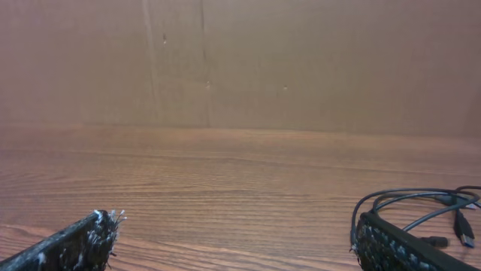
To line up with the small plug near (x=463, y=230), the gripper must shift right.
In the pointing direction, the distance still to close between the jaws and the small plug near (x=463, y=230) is 164 mm.
